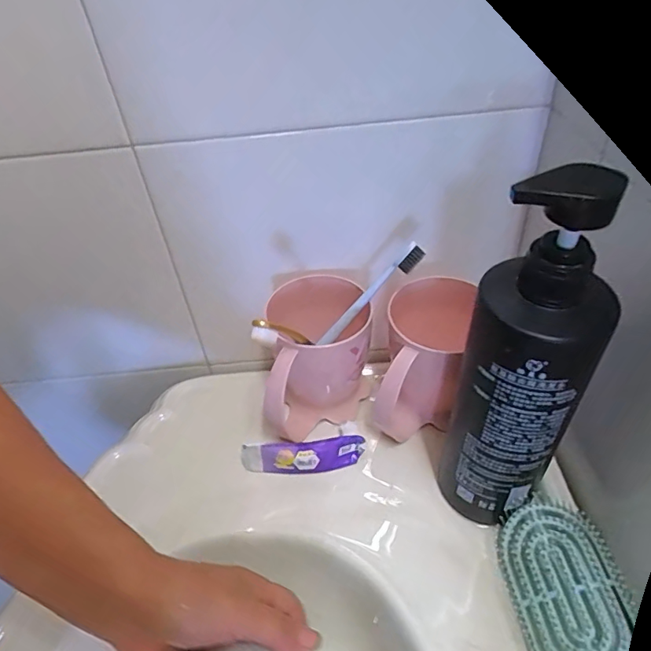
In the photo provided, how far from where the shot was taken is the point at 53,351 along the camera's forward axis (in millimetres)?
517

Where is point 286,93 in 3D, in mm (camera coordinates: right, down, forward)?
(-23, -136, 299)

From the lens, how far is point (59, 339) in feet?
1.678

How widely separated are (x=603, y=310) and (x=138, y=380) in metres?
0.500

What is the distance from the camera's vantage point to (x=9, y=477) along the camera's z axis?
284mm

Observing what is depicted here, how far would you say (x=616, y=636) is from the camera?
0.314 m

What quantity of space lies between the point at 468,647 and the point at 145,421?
330 mm

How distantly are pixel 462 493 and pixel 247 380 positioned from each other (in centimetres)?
24.8

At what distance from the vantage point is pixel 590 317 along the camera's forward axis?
272mm

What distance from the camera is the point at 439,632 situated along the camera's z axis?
35.7 centimetres

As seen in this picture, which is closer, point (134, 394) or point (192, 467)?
point (192, 467)

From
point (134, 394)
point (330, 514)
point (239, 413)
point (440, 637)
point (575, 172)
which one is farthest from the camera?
point (134, 394)

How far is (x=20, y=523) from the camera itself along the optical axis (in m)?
0.285

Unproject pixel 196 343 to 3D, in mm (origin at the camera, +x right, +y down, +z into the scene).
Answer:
(-134, 19, 527)

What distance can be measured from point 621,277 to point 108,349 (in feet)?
1.493

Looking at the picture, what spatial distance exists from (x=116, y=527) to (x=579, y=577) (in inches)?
12.02

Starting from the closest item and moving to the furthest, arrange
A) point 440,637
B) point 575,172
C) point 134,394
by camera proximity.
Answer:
point 575,172
point 440,637
point 134,394

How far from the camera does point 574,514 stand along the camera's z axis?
364 mm

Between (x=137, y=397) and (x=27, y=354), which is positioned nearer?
(x=27, y=354)

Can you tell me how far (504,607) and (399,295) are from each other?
255 millimetres

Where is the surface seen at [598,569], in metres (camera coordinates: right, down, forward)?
(0.185, 0.165, 0.344)

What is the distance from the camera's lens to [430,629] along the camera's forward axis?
1.181ft

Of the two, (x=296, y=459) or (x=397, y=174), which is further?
(x=397, y=174)
